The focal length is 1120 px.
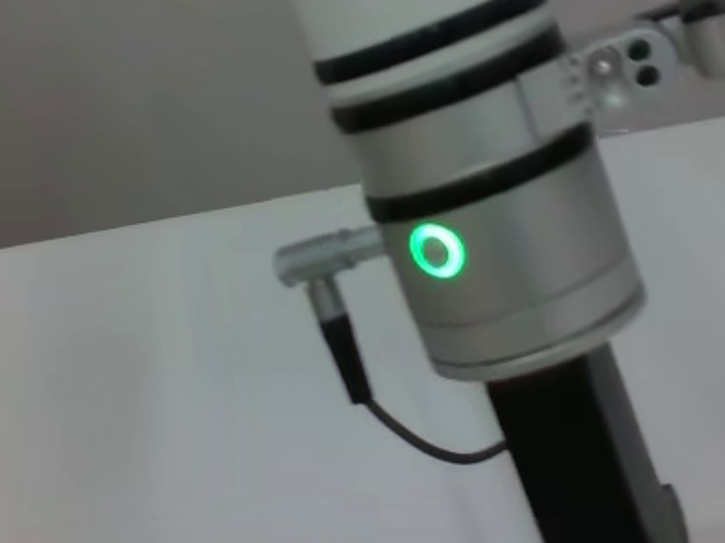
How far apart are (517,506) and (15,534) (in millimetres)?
221

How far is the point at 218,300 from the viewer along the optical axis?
2.132ft

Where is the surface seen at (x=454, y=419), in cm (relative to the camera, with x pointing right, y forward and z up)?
(4.4, 54.1, -7.1)

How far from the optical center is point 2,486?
21.20 inches

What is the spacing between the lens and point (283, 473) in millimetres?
524

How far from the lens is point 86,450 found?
55.2cm

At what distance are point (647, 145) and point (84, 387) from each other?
1.300 ft

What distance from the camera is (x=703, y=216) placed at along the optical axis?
2.192ft

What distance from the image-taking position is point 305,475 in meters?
0.521

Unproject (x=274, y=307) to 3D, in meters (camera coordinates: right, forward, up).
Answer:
(-0.050, 0.636, -0.020)

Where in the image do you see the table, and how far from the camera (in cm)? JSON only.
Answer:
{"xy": [75, 426], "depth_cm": 56.8}

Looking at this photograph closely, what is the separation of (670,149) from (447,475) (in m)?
0.332

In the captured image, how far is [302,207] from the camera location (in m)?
0.728

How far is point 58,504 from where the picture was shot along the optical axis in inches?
20.61

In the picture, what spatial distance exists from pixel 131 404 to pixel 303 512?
0.126 meters
